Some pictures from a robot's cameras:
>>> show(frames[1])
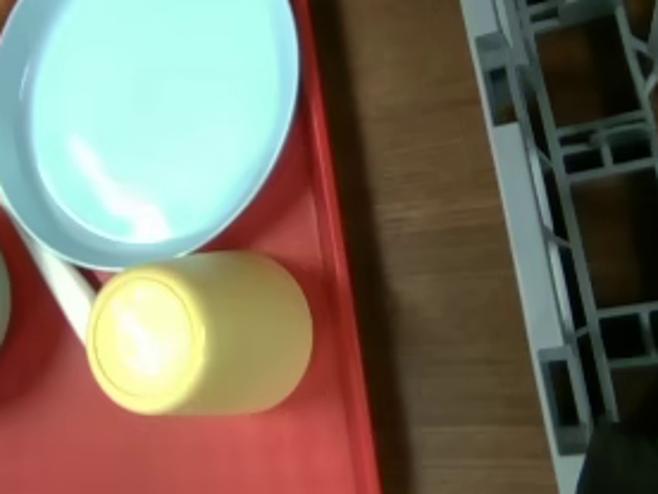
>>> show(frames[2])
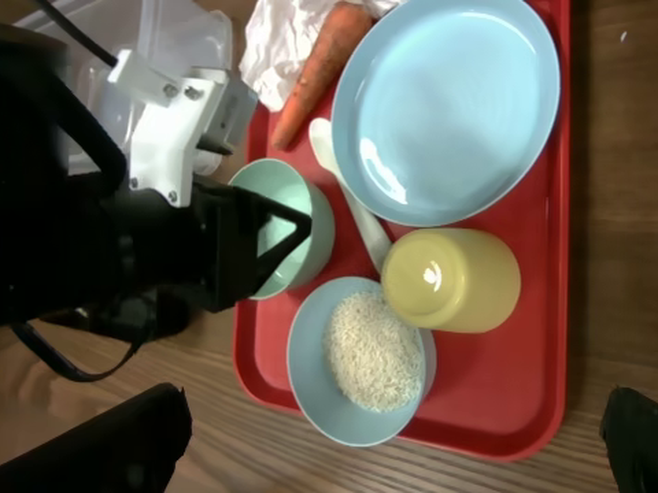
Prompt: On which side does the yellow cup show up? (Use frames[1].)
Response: left

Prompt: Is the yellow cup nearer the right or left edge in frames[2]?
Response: right

